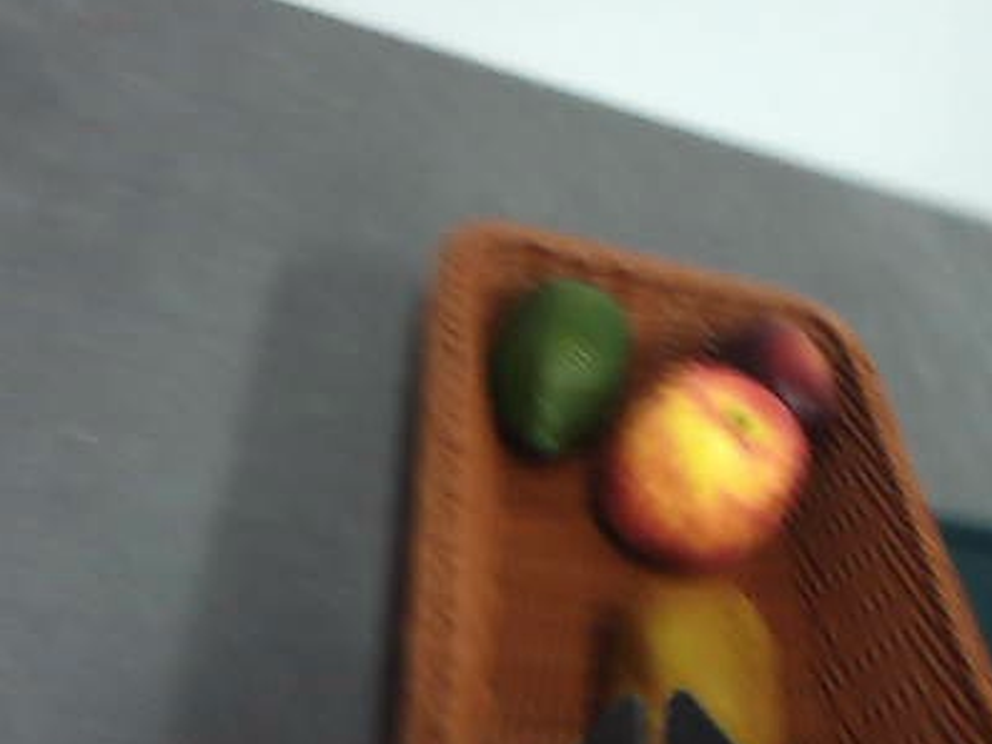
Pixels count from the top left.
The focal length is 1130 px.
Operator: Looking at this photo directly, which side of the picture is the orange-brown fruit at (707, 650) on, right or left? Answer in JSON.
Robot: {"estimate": "right"}
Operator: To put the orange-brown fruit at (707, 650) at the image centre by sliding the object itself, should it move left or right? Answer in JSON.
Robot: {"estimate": "left"}
